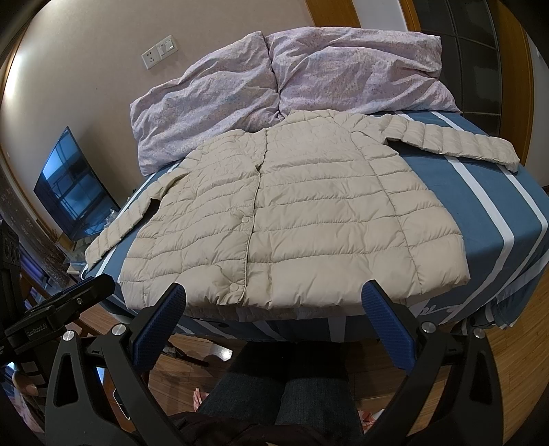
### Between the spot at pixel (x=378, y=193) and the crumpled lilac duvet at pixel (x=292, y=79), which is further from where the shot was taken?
The farther one is the crumpled lilac duvet at pixel (x=292, y=79).

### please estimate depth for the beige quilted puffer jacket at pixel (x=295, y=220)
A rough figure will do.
About 267 millimeters.

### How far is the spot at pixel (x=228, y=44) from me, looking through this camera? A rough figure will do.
544 millimeters, roughly.

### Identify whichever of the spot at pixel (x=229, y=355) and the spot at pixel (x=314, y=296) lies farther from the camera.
It would be the spot at pixel (x=229, y=355).

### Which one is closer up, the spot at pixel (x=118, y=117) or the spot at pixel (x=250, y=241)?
The spot at pixel (x=250, y=241), I think.

